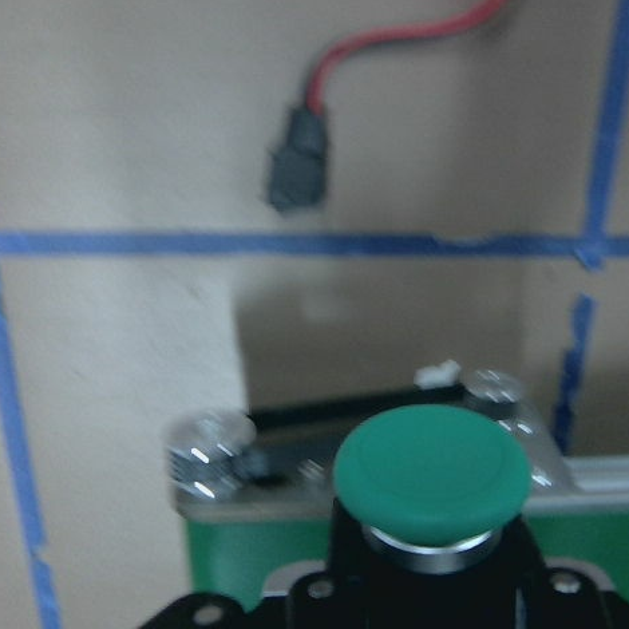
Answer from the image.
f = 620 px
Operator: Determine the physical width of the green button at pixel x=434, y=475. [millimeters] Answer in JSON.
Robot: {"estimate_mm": 39}
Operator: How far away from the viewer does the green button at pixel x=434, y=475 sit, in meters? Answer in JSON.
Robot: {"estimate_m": 0.123}
